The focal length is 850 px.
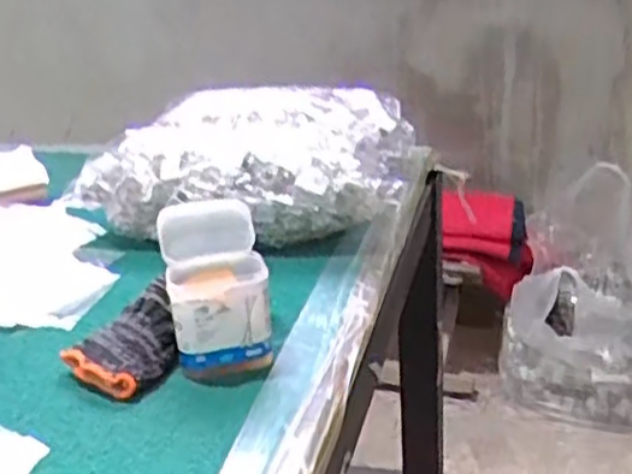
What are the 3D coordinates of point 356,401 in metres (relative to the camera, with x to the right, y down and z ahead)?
(0.028, 0.111, 0.576)

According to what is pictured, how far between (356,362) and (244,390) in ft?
0.277

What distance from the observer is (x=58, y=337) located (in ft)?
2.044

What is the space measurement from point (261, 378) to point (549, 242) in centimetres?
122.6

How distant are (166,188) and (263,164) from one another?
0.089 metres

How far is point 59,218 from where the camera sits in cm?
83.5

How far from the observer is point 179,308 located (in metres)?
0.547

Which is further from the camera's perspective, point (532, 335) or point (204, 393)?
point (532, 335)

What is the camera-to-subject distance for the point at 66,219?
0.833 metres

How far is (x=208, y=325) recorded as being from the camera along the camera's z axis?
0.552m

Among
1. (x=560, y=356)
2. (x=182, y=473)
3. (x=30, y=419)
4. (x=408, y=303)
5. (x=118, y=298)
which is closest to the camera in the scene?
(x=182, y=473)

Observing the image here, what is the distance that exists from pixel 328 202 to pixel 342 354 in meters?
0.180

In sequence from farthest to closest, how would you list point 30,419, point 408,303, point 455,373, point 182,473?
point 455,373 > point 408,303 > point 30,419 > point 182,473

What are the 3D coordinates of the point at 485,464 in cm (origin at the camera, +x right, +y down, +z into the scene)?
(28.1, 37.8, 140.5)

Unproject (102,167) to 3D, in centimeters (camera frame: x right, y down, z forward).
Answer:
(-19.6, -6.4, 78.7)

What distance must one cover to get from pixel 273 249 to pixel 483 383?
0.960 metres

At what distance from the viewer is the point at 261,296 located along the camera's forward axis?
550 mm

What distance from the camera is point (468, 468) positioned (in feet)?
4.688

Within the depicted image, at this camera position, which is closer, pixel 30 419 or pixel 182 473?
pixel 182 473

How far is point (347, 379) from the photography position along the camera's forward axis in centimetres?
55.9

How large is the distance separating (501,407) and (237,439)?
3.603 feet

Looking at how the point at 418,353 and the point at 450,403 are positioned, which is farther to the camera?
the point at 450,403

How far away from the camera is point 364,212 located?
74.1 centimetres
